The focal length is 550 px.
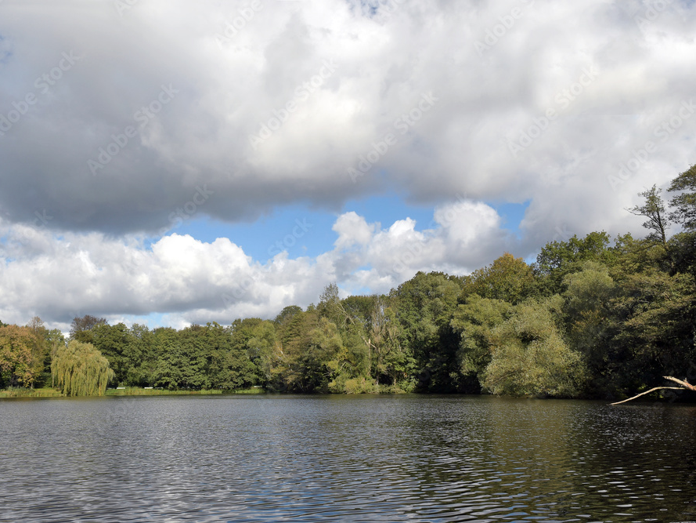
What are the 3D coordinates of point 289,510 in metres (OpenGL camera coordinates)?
(-1.53, -6.44, -14.27)

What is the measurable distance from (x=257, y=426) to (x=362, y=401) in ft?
108

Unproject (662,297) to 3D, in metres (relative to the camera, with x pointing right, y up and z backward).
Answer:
(27.67, -3.17, -48.93)

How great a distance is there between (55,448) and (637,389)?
56.3m

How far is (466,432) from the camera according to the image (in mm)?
31113

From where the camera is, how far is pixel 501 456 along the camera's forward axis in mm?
22166

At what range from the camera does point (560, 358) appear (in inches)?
2333

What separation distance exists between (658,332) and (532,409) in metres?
13.2

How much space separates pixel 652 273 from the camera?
2020 inches

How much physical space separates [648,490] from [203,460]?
16383mm

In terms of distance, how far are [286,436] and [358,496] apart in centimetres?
1665

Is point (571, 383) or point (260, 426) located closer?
point (260, 426)

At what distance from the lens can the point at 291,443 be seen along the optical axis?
28.2 m

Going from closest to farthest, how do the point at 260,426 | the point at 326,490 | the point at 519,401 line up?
1. the point at 326,490
2. the point at 260,426
3. the point at 519,401

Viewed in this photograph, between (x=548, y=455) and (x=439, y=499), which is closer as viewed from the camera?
(x=439, y=499)

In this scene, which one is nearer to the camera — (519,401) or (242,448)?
(242,448)

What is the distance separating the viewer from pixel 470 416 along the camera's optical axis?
41.4 meters

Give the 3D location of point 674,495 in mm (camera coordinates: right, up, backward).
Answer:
(8833, -6317, -15062)

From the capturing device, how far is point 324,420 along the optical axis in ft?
137

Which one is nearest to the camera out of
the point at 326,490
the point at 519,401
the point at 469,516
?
the point at 469,516

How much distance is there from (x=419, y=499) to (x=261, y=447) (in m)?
13.5

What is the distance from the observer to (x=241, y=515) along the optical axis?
13.8 m

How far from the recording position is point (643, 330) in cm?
4891
